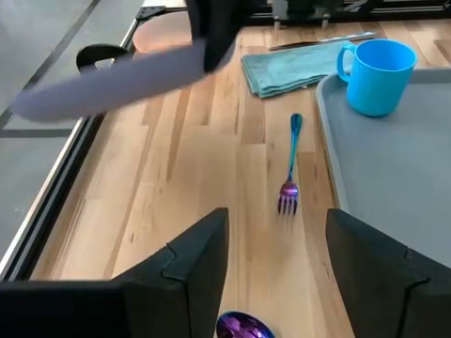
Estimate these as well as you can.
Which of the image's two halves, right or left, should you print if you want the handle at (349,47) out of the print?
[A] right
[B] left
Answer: [B]
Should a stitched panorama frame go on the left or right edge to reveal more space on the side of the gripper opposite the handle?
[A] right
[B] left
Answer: [B]
